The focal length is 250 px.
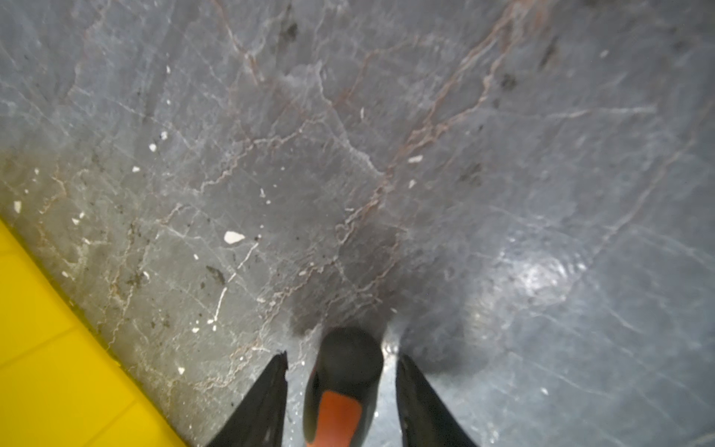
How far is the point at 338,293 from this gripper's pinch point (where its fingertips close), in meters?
0.025

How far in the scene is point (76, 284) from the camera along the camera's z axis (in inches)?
5.06

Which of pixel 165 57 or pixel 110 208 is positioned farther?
pixel 110 208

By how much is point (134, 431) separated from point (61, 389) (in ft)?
0.121

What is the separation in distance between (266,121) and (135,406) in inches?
5.95

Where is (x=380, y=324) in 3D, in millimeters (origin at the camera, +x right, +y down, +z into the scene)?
(13, 37, 95)

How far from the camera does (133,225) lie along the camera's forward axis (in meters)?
0.112

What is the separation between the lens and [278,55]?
3.23 inches

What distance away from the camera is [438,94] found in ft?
0.244

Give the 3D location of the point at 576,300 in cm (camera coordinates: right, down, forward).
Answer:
(7.3, 2.3, 7.9)

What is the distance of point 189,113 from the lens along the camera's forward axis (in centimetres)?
9.4

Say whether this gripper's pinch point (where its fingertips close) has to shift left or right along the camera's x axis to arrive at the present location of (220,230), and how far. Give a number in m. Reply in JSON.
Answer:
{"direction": "left", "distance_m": 0.050}

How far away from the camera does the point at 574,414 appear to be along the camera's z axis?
87 millimetres

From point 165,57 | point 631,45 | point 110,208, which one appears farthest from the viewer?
point 110,208

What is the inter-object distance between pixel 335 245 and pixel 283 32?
2.67 inches

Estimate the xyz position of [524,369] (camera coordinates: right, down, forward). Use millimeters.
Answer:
(62, 48, 87)

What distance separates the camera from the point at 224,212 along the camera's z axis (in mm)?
100

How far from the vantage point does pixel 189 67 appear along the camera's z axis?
0.090 meters

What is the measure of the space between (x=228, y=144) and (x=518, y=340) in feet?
0.398

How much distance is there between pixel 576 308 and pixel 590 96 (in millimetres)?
59

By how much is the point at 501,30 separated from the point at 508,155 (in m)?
0.031

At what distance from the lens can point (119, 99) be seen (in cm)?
9.9

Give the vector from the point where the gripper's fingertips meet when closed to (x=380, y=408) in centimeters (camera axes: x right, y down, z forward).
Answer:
(1.6, 2.2, 1.0)

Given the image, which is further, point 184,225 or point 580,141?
point 184,225

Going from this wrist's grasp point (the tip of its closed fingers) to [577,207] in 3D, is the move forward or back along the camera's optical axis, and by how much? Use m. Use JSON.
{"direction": "back", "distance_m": 0.021}

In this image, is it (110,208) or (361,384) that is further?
(110,208)

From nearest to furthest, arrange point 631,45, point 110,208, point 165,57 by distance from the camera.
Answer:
1. point 631,45
2. point 165,57
3. point 110,208
